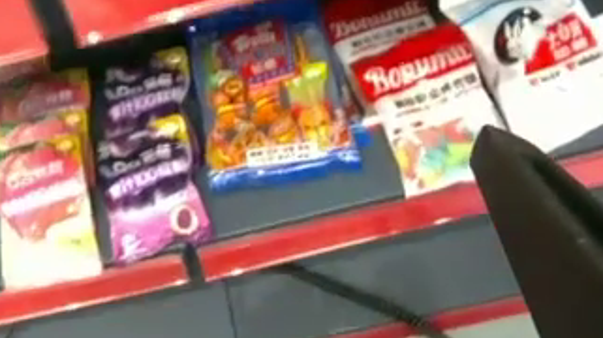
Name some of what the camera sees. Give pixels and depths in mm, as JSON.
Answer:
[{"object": "snack packets", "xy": [271, 106], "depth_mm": 672}]

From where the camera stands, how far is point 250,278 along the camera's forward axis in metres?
1.01

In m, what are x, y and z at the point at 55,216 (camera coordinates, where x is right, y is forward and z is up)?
(-0.266, 0.632, -0.052)

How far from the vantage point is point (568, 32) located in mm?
698

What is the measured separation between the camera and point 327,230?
657mm

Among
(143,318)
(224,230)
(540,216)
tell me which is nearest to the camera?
(540,216)

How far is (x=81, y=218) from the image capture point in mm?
633

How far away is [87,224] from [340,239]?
0.27 meters

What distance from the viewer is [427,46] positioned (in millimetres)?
694

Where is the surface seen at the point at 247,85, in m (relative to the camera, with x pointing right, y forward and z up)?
(-0.062, 0.682, 0.092)

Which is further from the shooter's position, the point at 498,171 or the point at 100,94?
the point at 100,94

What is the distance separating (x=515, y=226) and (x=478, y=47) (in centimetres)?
60.8

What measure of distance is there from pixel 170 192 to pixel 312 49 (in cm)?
22.9

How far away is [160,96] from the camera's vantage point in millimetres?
696

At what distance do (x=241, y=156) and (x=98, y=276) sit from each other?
19.8 centimetres

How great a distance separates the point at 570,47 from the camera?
0.69m

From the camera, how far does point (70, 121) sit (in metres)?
0.68

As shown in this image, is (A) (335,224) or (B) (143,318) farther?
(B) (143,318)
